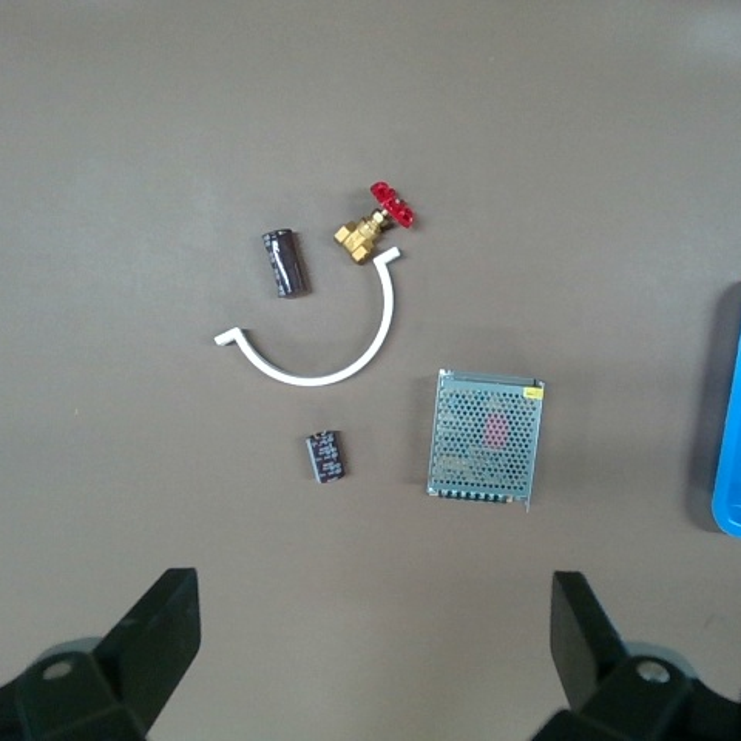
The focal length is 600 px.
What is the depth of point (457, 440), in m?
0.581
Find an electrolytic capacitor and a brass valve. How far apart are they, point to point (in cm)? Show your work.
Electrolytic capacitor: at (281, 246), depth ~ 56.8 cm
Brass valve: at (357, 235), depth ~ 56.9 cm
Difference in the image plane ~ 7.2 cm
Depth difference = 56.9 - 56.8 = 0.1 cm
Total distance = sqrt(difference in the image plane**2 + depth difference**2) = sqrt(7.2**2 + 0.1**2) = 7.2 cm
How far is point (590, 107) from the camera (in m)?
0.582
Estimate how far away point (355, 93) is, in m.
0.577
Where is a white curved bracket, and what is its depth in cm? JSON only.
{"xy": [233, 335], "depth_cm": 57.9}
